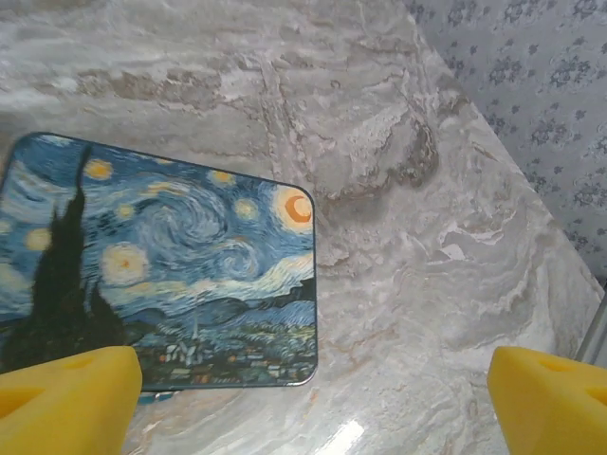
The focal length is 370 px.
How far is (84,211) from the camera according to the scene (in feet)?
0.63

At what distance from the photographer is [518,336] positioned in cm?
42.2

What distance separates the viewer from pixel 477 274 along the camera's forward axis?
0.43 m

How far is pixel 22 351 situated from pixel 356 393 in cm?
23.6

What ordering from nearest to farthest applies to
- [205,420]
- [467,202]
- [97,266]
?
[97,266] < [205,420] < [467,202]

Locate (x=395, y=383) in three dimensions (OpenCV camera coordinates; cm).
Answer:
(7.8, 13.8, 32.9)

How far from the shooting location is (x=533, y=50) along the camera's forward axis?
53.4 cm

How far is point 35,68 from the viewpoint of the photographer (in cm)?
28.1

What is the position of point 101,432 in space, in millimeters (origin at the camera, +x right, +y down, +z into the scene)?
(-44, 44, 78)

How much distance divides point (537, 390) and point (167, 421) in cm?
23.6

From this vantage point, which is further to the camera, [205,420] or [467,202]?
[467,202]

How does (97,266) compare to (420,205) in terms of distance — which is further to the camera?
(420,205)

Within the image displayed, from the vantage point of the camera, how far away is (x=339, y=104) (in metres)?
0.42

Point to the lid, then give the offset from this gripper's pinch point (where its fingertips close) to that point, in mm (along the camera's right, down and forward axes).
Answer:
(161, 251), offset (-81, -22, 110)

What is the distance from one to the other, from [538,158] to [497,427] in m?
0.42

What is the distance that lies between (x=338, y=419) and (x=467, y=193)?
318mm

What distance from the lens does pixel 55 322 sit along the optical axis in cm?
17.1

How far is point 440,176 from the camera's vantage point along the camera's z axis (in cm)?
45.8
